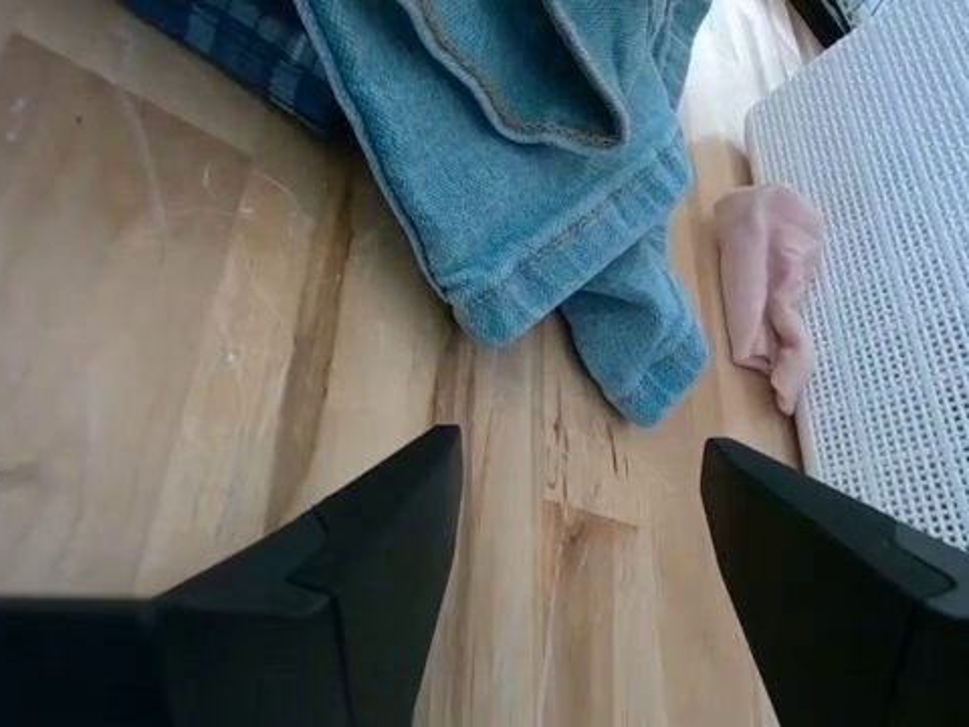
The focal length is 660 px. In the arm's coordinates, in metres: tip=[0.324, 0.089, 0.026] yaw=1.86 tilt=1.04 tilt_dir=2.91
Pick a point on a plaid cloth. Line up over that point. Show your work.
Plaid cloth: pixel (247, 33)
Going straight down, the gripper lands at: (433, 528)
Error right in the picture ~ -0.063 m
Error up in the picture ~ 0.094 m
Picture right, in the arm's axes = (cos(yaw), sin(yaw)) = (cos(1.86), sin(1.86)) = (-0.285, 0.958)
Picture up, in the arm's axes = (-sin(yaw), cos(yaw)) = (-0.958, -0.285)
Move = error right * picture right + error up * picture up = -0.063 * (-0.285, 0.958) + 0.094 * (-0.958, -0.285) = (-0.072, -0.087) m
Target = tip + move = (0.324, 0.089) + (-0.072, -0.087) = (0.252, 0.002) m
Distance to move = sqrt((-0.072)**2 + (-0.087)**2) = 0.113 m
Lined up before moving (within 0.02 m)? 0.113 >= 0.02, so no
